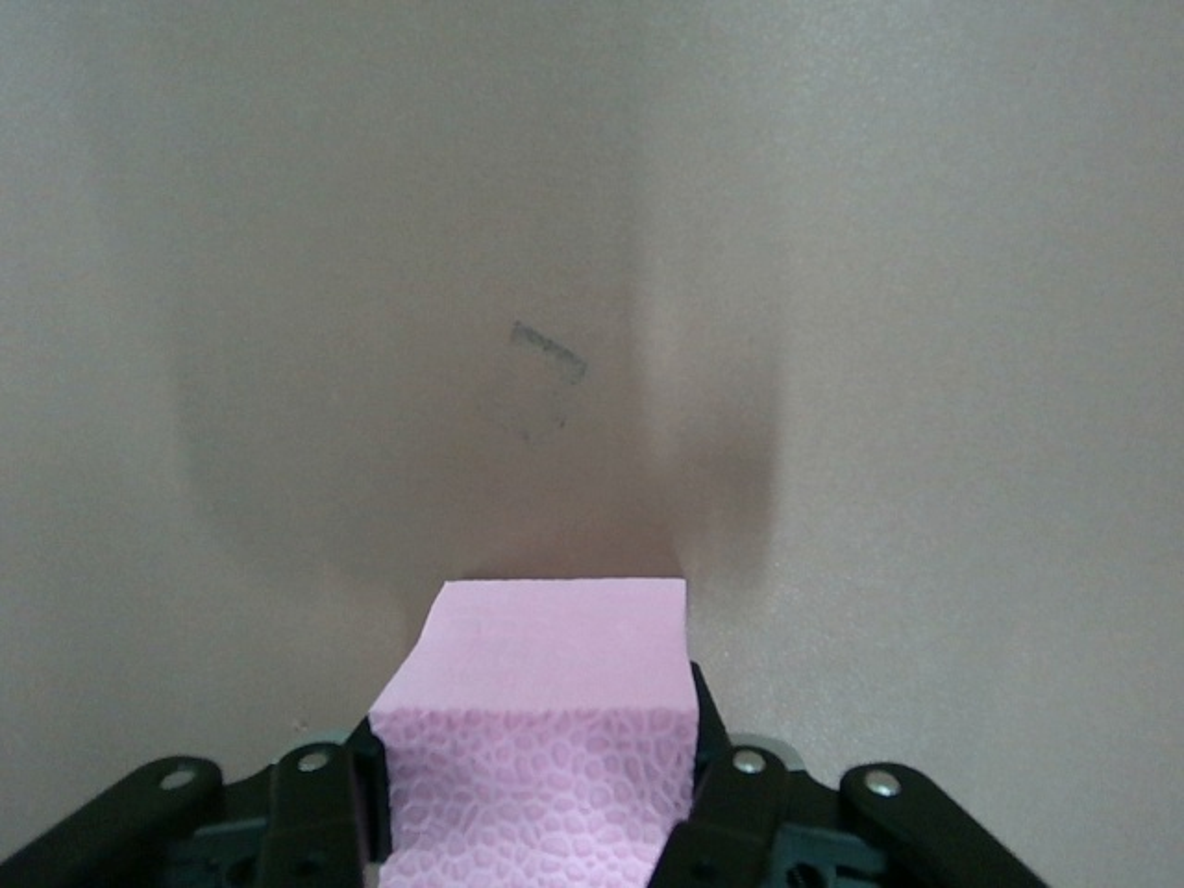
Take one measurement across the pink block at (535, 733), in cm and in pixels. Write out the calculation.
Real size: about 5.5 cm
Edges: (376, 733), (696, 733)
Size in pixels = 696 - 376 = 320 px
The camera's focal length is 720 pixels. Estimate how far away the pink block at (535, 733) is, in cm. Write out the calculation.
Depth = focal length * real size / size in pixels = 720 * 5.5 / 320 = 12.4 cm
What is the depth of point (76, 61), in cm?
16.8
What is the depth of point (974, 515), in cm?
16.6
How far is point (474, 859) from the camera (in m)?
0.124
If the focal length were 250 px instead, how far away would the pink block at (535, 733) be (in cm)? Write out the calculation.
Depth = focal length * real size / size in pixels = 250 * 5.5 / 320 = 4.3 cm
